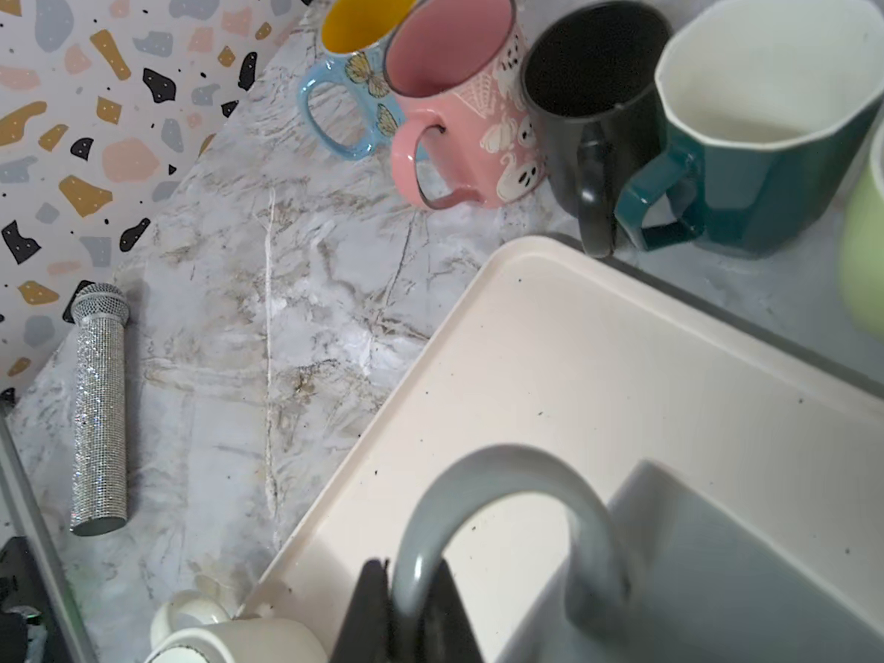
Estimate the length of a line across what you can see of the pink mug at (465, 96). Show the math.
Real span ≈ 7.2 cm
Endpoints: (401, 107), (520, 87)
Span in pixels = √((520 − 401)² + (107 − 87)²) = 121 px
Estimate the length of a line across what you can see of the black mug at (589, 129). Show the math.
Real span ≈ 13.1 cm
Endpoints: (580, 238), (600, 2)
Span in pixels = √((600 − 580)² + (238 − 2)²) = 237 px
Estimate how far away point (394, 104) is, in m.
0.377
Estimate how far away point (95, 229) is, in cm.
62.0
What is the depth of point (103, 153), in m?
0.597
